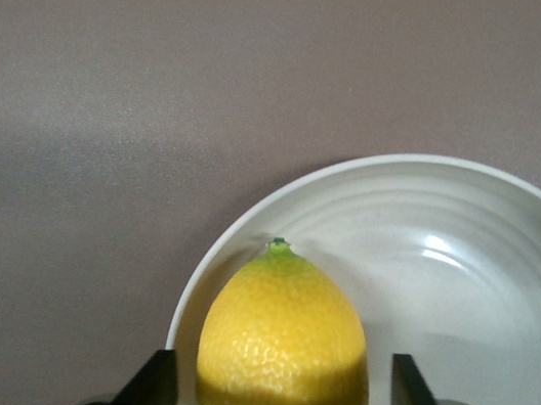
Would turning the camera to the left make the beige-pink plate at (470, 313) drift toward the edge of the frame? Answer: yes
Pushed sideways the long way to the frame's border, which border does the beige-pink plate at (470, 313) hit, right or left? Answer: left
